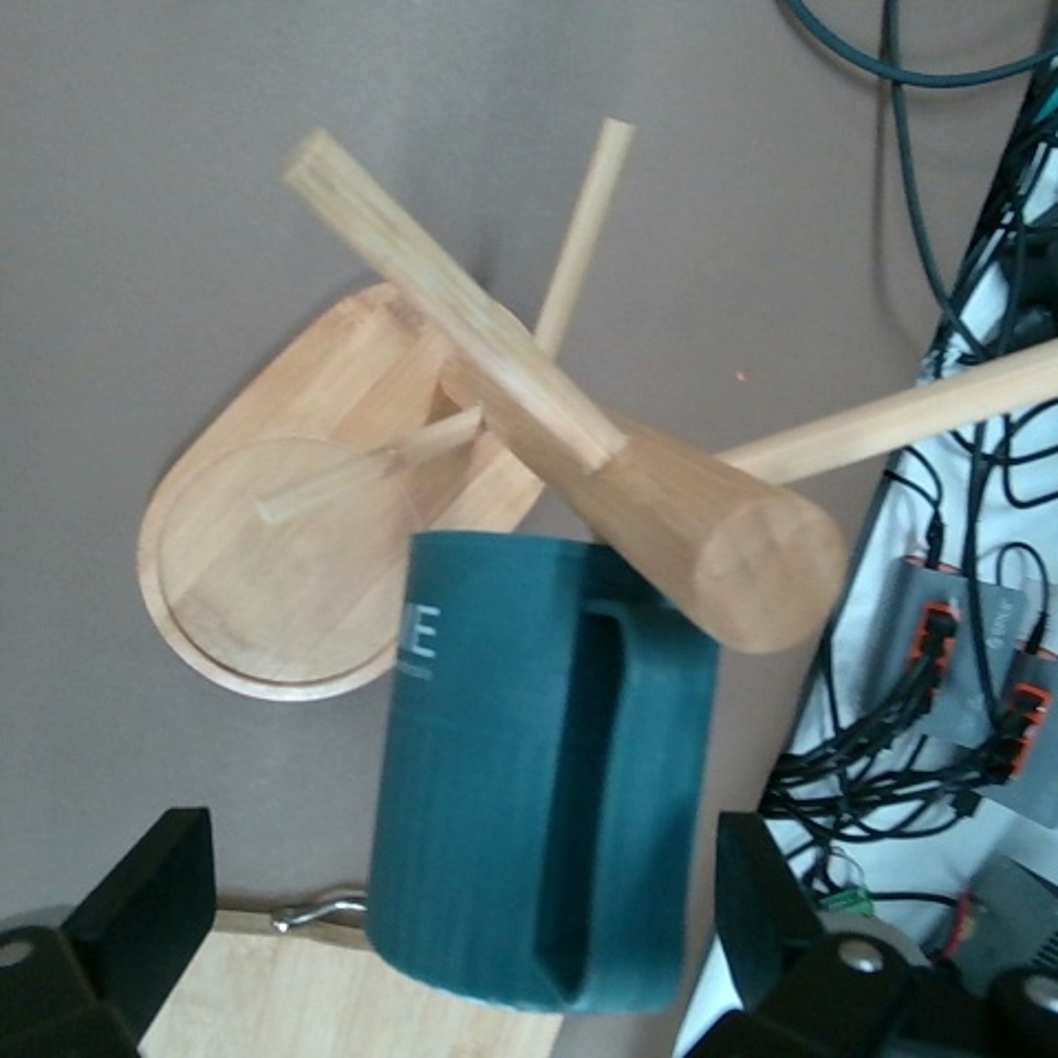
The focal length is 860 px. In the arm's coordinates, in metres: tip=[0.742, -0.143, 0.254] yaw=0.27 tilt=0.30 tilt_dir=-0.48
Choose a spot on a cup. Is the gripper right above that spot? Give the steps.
Cup: at (543, 772)
Where the gripper would land: (455, 826)
Offset right in the image ≈ 0.018 m
Offset up in the image ≈ 0.012 m
Image right, in the arm's axes = (cos(yaw), sin(yaw)) = (cos(0.27), sin(0.27)) = (0.964, 0.267)
Image up, in the arm's axes = (-sin(yaw), cos(yaw)) = (-0.267, 0.964)
Move = offset right × image right + offset up × image up = 0.018 × (0.964, 0.267) + 0.012 × (-0.267, 0.964) = (0.014, 0.016) m
Goal = tip + move = (0.742, -0.143) + (0.014, 0.016) = (0.756, -0.127) m
Length of the move = √(0.014² + 0.016²) = 0.021 m
Lined up (within 0.02 m)? 0.021 ≥ 0.02, so no
